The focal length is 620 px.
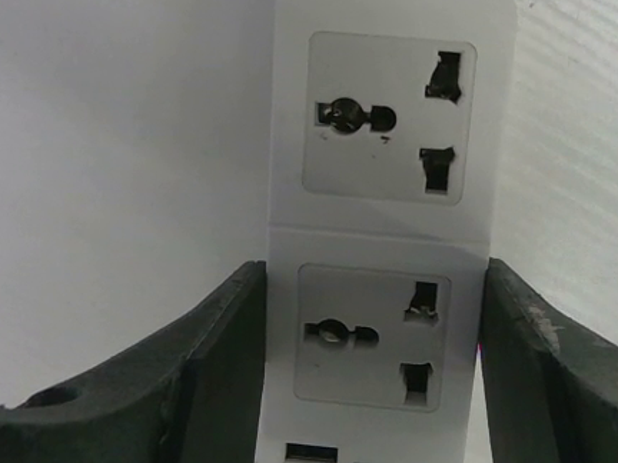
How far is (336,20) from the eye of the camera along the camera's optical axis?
12.0cm

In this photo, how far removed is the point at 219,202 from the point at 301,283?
41 mm

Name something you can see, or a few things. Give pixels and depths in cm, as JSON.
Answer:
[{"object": "strip", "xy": [384, 135], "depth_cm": 12.5}]

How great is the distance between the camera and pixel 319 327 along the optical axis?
0.463 ft

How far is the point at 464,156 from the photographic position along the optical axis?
4.88 inches

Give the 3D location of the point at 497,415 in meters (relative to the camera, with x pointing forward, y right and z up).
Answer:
(0.121, 0.038, -0.037)

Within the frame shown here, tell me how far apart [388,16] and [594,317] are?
0.320 ft

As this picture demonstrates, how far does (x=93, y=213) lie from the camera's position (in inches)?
6.88

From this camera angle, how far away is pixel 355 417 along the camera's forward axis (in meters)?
0.146

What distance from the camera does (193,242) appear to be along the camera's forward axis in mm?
172

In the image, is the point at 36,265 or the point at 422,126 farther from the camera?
the point at 36,265

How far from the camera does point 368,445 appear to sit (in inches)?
5.83

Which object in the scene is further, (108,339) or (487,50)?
(108,339)

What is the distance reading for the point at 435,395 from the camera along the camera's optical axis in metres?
0.141

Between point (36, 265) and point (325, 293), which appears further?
point (36, 265)

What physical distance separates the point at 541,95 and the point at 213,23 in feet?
0.271

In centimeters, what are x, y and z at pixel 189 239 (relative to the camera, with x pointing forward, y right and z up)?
(17.2, -3.1, -0.2)
